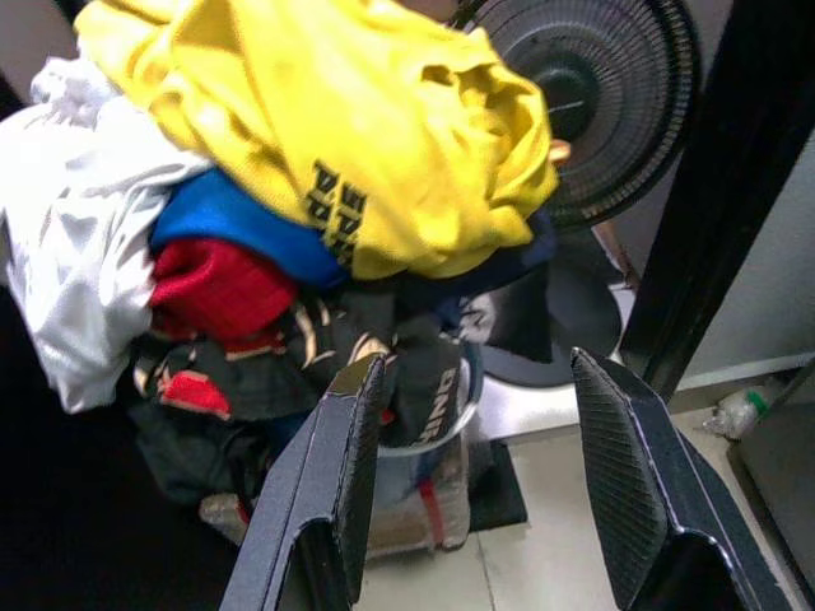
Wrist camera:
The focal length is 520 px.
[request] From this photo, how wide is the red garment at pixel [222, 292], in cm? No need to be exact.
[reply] Around 7 centimeters across.
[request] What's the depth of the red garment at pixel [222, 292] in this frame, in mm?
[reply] Maybe 273 millimeters.
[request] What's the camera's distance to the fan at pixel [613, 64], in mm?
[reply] I'd say 624 millimeters.
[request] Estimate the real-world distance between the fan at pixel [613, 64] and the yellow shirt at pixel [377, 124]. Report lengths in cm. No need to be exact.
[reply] That's roughly 47 centimeters.
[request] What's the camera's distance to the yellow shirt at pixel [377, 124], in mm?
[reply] Depth: 281 millimeters.
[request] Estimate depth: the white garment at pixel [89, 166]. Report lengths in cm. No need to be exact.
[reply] It's roughly 29 centimeters from the lens.
